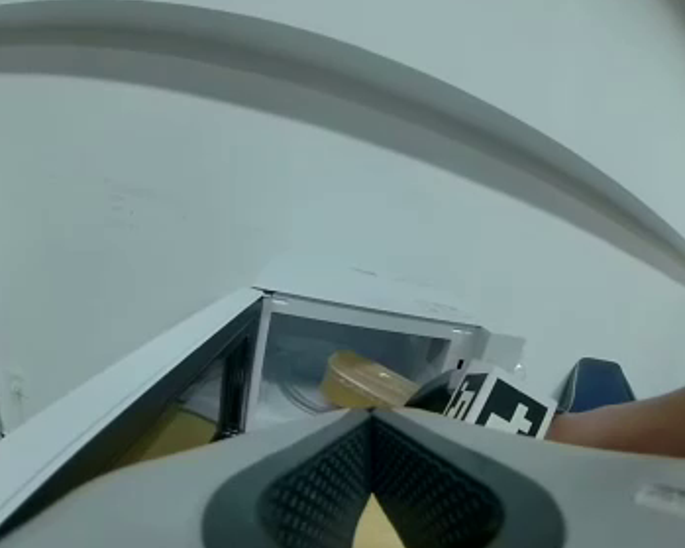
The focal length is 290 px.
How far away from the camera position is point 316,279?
549 mm

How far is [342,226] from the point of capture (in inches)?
30.42

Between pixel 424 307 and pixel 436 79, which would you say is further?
pixel 436 79

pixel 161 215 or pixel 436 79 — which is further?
pixel 161 215

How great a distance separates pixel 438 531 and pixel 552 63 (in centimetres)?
103.0

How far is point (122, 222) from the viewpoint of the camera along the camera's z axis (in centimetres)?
68.2

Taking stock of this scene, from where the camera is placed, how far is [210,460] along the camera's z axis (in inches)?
2.89

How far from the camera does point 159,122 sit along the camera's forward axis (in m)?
0.656

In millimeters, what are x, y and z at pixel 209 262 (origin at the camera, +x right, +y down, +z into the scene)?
(-346, -30, 735)

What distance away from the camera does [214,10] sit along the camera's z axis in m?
0.491

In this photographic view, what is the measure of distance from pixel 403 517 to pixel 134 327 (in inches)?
34.54

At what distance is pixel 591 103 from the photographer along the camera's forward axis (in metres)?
0.655

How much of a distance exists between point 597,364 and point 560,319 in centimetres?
35.8

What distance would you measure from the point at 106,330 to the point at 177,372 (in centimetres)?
78.1

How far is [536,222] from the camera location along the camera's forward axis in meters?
0.859

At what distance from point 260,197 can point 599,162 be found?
101.1cm

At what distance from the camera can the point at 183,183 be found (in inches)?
27.30

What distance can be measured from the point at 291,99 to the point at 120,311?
0.731 m

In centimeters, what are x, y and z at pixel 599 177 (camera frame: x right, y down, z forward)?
(83.7, -31.4, 74.8)

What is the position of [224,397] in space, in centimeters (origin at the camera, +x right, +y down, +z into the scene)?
(-14.7, 15.4, 34.3)

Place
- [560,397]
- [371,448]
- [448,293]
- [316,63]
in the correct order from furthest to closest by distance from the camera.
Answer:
[560,397]
[448,293]
[316,63]
[371,448]

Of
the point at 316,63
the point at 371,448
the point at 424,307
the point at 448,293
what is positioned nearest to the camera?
the point at 371,448

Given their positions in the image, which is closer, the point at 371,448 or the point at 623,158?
the point at 371,448
